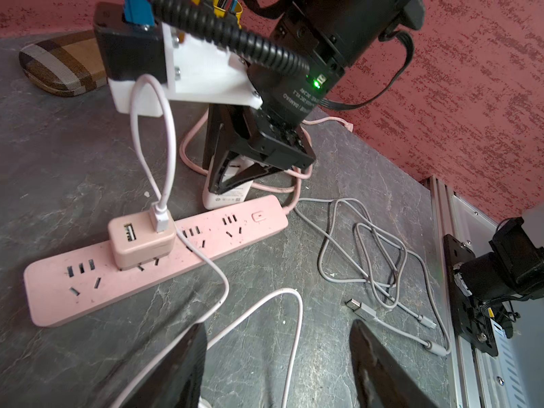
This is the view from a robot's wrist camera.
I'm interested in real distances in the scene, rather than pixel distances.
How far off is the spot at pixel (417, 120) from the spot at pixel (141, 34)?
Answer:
about 62.9 cm
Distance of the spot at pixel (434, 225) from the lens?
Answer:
about 48.0 cm
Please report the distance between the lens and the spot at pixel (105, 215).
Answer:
about 23.5 cm
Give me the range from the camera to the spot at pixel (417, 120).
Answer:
about 56.3 cm
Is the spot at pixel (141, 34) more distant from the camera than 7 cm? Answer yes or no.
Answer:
yes
